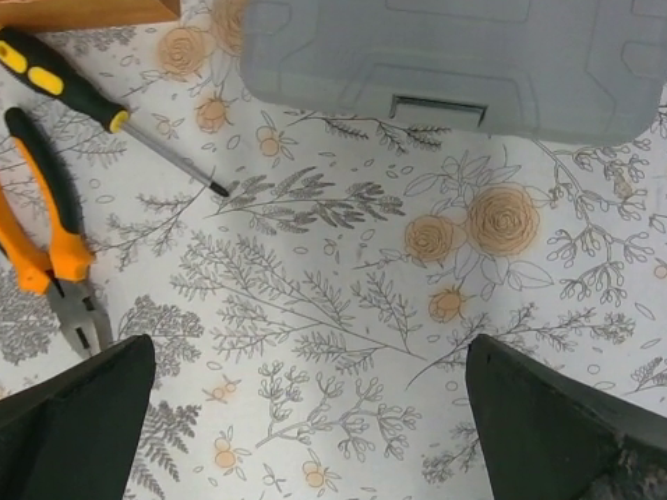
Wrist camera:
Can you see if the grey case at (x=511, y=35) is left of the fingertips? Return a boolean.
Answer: false
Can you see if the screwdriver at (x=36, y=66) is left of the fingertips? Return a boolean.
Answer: true
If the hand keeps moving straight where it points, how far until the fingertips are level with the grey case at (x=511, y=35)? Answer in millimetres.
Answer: about 158mm
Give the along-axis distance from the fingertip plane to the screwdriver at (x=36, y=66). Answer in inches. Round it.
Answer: about 8in
